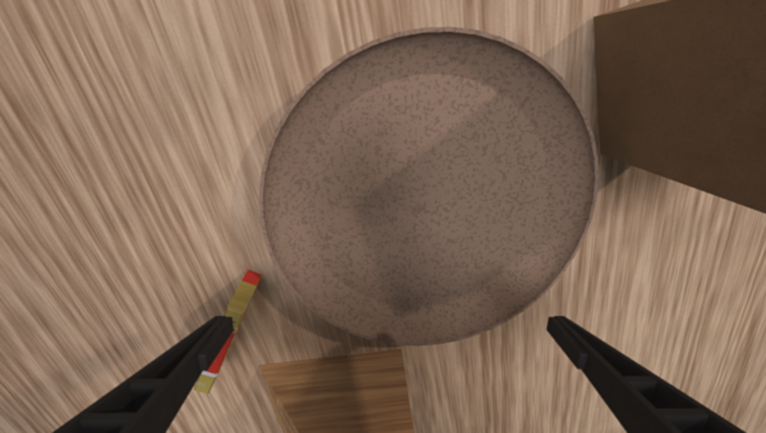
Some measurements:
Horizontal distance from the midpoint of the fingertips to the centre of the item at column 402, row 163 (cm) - 2.7 cm
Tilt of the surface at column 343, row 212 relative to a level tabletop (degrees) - 0°
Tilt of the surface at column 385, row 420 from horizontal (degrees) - 90°
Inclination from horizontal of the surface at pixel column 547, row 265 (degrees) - 43°
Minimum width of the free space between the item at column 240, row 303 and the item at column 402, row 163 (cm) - 1.5 cm
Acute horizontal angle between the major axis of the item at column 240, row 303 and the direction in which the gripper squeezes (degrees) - 64°
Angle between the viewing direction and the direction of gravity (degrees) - 24°
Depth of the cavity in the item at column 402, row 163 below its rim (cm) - 1.2 cm
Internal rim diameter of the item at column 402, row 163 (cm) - 13.7 cm
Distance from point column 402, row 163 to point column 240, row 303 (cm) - 8.9 cm
